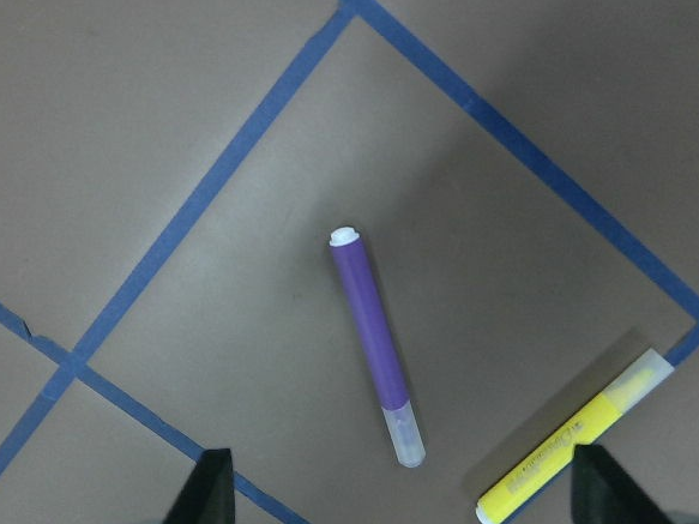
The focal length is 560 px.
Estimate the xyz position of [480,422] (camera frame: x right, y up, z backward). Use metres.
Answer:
(0.072, -0.088, -0.304)

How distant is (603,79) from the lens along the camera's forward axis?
0.844 feet

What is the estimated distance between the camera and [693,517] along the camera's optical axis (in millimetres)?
318

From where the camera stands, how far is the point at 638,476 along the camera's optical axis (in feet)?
1.022

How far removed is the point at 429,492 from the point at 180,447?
0.143 metres

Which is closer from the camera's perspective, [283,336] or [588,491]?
[588,491]

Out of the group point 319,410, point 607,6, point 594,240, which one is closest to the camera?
point 607,6

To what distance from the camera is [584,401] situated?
300mm

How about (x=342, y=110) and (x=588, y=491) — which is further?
(x=342, y=110)

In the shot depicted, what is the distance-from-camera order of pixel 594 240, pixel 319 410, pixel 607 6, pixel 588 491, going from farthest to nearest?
pixel 319 410
pixel 594 240
pixel 607 6
pixel 588 491

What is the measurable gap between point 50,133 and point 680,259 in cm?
31.7

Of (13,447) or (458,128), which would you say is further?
(13,447)

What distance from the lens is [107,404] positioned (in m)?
0.305

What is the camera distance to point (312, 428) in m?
0.307

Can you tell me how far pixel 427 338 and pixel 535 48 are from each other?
15.1 cm

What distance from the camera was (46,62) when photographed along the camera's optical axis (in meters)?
0.260

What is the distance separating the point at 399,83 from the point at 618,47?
10.1 centimetres

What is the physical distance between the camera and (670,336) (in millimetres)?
289

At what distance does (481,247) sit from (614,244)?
0.066 m

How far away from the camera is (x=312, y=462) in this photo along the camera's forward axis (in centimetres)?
31.3

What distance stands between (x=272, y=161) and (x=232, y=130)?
0.079ft

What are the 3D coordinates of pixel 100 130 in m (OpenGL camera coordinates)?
(-0.119, 0.063, -0.267)

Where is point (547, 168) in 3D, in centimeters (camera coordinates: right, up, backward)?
(9.6, 4.5, -26.8)
